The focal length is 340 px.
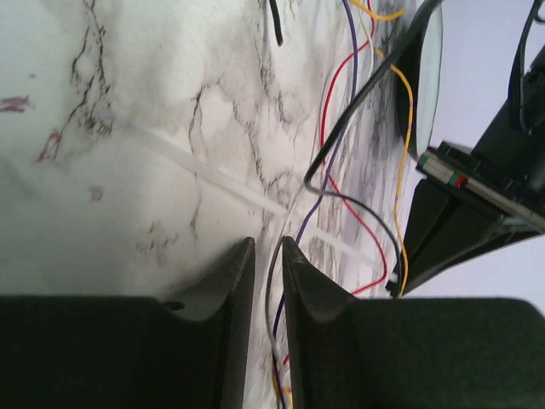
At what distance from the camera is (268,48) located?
14.9 centimetres

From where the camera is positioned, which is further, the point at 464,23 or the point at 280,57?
the point at 464,23

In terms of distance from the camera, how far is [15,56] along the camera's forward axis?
0.224ft

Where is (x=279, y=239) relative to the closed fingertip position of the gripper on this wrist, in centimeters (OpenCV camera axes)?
(0.9, 0.0, 3.0)

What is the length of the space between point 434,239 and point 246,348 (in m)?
0.15

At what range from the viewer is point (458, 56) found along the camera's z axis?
63.2 cm

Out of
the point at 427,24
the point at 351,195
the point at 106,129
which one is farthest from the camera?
the point at 427,24

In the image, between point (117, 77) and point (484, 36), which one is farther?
point (484, 36)

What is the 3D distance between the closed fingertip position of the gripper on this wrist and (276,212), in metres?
0.03

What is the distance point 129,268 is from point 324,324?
0.241 feet

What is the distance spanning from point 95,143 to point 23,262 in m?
0.03

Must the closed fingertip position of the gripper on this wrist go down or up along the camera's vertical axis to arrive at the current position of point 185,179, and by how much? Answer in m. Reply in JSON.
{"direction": "up", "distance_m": 0.027}

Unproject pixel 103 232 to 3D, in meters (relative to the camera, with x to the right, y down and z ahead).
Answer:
(-0.046, 0.007, 0.090)

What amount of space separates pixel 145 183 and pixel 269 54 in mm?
88

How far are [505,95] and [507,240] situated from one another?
1.602 feet

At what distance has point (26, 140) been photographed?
0.07m

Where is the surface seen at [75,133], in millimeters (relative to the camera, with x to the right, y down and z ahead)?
(-48, -18, 80)

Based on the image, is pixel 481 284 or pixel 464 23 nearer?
pixel 481 284

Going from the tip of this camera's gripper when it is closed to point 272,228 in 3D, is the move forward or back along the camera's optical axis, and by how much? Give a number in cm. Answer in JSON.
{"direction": "forward", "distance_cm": 2.1}

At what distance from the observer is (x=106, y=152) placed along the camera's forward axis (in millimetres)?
88

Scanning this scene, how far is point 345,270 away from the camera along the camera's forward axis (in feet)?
0.96

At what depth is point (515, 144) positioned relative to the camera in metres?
0.20

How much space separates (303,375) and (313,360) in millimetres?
14

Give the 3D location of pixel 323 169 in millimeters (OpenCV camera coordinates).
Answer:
(32, -24, 221)

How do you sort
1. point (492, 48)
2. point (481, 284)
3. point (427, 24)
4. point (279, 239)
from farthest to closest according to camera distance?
1. point (492, 48)
2. point (481, 284)
3. point (427, 24)
4. point (279, 239)

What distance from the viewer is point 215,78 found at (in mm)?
121

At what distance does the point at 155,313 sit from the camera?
1.50 inches
